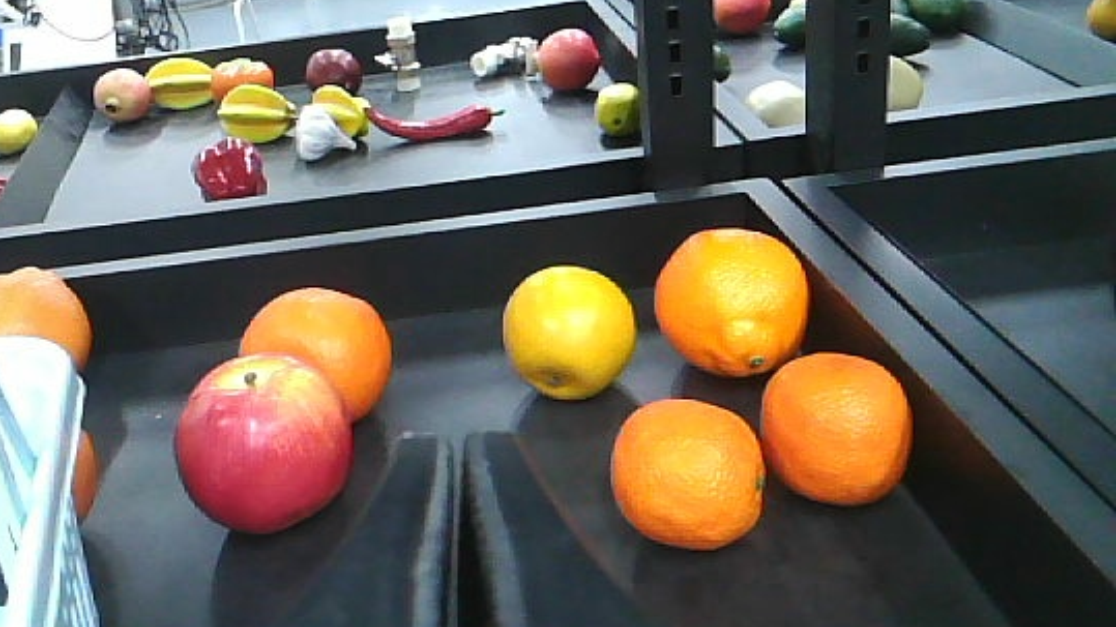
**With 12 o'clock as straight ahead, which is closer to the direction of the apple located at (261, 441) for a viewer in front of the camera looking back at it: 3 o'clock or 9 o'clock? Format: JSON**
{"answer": "3 o'clock"}

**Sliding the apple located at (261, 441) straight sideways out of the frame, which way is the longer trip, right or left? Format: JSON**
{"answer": "right"}

